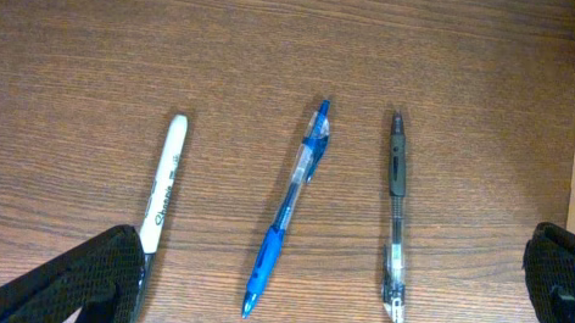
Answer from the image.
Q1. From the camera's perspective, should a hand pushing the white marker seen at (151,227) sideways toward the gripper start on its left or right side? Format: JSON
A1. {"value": "left"}

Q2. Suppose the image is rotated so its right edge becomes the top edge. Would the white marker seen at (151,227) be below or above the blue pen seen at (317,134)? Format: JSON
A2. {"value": "below"}

